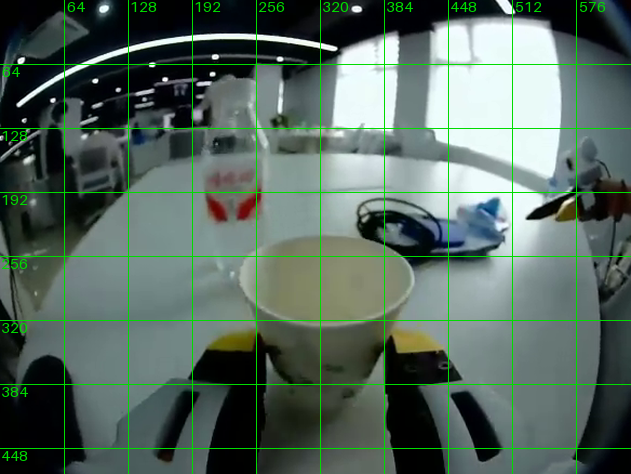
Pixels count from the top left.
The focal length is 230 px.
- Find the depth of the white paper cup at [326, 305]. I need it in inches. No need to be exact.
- 5 in
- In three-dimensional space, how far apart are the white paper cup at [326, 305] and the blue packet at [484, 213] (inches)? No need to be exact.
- 15 in
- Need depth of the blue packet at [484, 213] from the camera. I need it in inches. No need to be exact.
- 13 in
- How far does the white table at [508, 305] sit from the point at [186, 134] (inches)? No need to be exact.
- 95 in
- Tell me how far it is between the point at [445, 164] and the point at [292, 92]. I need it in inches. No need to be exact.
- 229 in
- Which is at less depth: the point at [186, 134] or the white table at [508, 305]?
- the white table at [508, 305]
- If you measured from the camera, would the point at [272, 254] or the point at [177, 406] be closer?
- the point at [177, 406]
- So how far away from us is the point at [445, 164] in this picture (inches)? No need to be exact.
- 55 in
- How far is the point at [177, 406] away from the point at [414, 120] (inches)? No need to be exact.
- 132 in
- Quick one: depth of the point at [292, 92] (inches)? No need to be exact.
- 222 in
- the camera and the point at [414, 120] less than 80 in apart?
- no
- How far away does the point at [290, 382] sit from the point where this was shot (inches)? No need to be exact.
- 4 in
